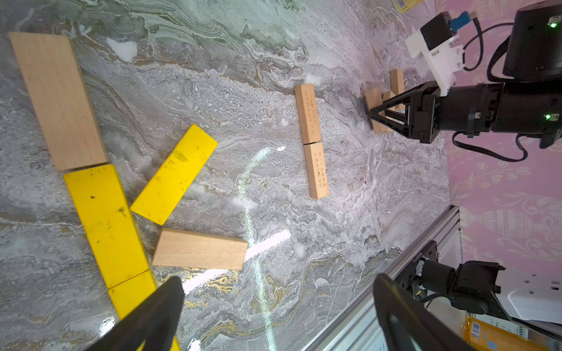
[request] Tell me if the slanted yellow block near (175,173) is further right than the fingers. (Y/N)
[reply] N.
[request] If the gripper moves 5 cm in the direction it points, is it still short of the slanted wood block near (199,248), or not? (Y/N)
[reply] Y.
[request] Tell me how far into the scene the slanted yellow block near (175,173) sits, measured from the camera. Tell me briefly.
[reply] Estimated at 18.3 cm.
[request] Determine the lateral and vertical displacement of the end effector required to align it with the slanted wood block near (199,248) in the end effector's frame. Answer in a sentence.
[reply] Move the gripper 7.8 cm left and 6.3 cm down.
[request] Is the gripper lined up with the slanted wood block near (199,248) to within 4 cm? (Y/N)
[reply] N.
